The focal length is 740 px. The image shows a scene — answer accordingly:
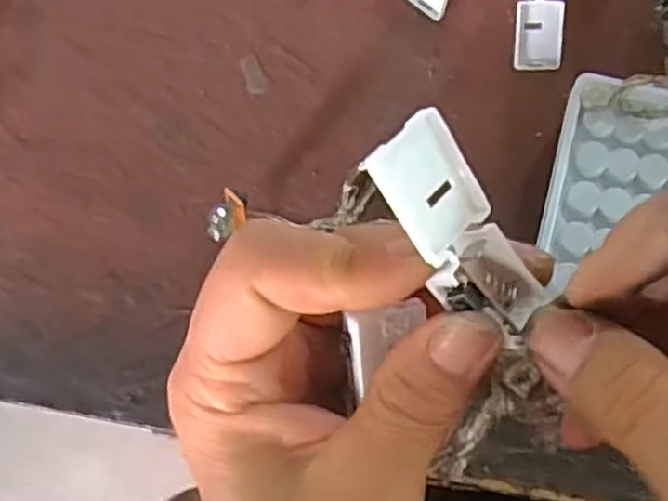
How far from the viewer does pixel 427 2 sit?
1.060ft

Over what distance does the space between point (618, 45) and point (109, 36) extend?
0.731ft

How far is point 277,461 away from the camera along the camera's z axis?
0.18m

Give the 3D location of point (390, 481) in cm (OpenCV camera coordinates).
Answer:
(1.3, 5.3, 16.9)

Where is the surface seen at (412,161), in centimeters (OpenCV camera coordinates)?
(1.6, -1.8, 15.2)

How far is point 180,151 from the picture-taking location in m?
0.34

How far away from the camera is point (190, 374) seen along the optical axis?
0.587ft

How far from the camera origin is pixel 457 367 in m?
0.16

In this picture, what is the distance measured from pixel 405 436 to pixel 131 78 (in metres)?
0.24

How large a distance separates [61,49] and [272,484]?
24.8 cm

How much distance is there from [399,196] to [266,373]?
2.20 inches

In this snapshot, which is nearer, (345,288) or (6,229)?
(345,288)

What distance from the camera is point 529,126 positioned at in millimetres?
310

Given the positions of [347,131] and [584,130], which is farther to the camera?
[347,131]

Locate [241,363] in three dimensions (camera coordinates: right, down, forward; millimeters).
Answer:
(-20, 26, 174)

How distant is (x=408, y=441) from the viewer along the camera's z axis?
0.17m

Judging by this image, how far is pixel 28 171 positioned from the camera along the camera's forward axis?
34.8 centimetres

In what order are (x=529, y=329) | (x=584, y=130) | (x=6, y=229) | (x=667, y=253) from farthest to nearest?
1. (x=6, y=229)
2. (x=584, y=130)
3. (x=529, y=329)
4. (x=667, y=253)

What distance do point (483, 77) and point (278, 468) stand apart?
0.20m

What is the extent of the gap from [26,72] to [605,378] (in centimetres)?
30.1

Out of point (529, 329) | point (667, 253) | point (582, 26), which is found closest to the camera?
point (667, 253)

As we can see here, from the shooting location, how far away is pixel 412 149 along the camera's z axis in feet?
0.50
